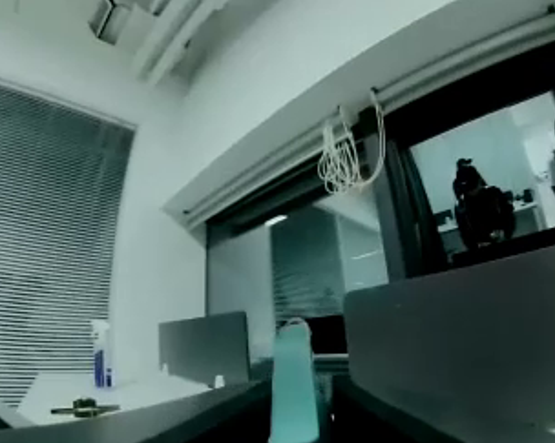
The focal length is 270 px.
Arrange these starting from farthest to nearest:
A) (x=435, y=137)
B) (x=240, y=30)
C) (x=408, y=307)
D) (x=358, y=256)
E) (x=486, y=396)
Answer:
(x=240, y=30), (x=358, y=256), (x=435, y=137), (x=408, y=307), (x=486, y=396)

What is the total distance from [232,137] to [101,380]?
1125mm

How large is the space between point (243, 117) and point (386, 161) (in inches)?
26.88

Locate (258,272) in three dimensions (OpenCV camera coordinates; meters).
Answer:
(-0.123, 0.321, 1.719)

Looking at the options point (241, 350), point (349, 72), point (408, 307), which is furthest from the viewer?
point (349, 72)

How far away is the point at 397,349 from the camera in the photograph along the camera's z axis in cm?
39.5

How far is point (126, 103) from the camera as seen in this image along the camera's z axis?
1.825 m

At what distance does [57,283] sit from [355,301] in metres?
1.561

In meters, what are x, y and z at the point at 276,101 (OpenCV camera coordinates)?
(-0.009, -0.492, 1.093)

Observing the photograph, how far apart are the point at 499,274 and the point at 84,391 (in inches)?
45.54

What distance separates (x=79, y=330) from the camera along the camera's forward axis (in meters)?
1.270

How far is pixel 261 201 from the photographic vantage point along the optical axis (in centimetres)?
175.6

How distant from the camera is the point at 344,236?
1.335m

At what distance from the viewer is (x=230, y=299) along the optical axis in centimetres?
174.6

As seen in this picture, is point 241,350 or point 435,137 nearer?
point 241,350

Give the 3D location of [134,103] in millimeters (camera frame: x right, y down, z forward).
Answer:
(-1044, -866, 1860)

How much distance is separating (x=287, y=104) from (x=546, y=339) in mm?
1041

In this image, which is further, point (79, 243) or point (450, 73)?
point (79, 243)

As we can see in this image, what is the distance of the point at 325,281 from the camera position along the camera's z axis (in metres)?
1.353

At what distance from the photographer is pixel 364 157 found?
1011 mm

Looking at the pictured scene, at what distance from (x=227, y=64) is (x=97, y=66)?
1000 millimetres

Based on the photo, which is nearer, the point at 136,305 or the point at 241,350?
the point at 241,350

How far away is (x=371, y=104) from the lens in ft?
3.318
